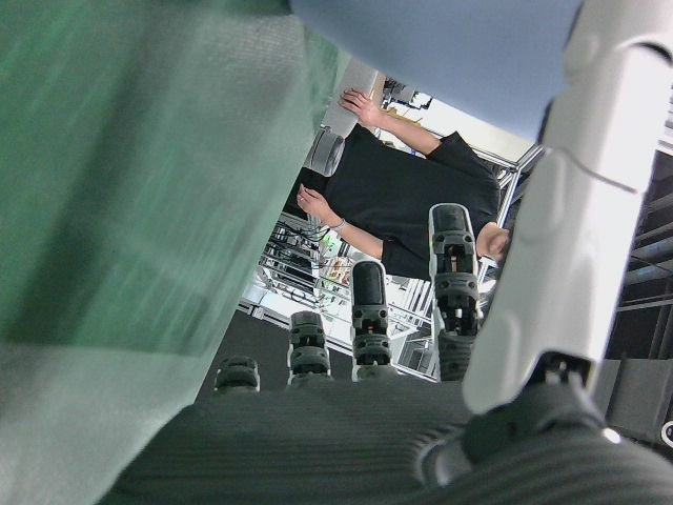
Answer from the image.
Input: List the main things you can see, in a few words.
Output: Robot fingers, person, green surface, metal racks, cables
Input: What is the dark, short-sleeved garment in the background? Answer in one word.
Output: Shirt
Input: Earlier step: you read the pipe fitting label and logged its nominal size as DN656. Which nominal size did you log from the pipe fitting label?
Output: I logged a nominal size of DN656.
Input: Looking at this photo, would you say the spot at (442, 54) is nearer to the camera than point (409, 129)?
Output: Yes
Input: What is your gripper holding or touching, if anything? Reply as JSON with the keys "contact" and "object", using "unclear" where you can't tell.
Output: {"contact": "unclear", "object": "unclear"}
